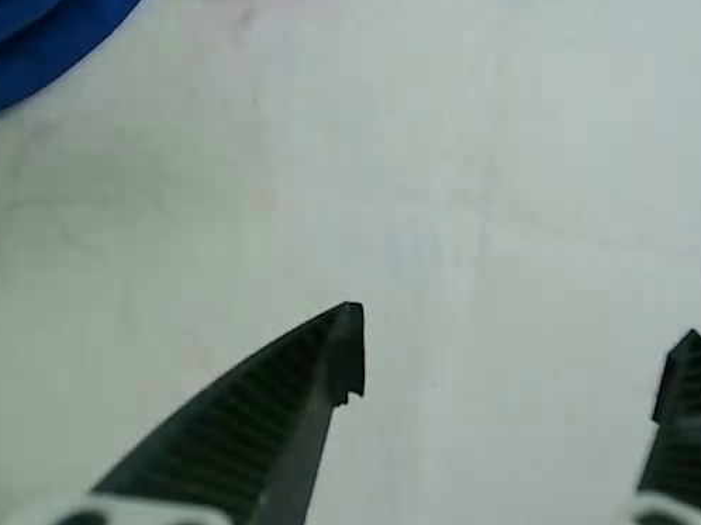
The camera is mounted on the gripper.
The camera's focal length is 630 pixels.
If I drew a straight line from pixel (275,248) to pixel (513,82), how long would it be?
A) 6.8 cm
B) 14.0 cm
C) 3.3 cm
B

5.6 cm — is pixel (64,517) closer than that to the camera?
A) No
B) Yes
A

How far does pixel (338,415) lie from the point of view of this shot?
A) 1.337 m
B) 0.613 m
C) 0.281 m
C

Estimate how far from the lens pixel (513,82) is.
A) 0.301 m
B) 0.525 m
A

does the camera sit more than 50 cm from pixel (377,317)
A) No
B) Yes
A

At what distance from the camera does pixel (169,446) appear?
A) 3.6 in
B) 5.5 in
A

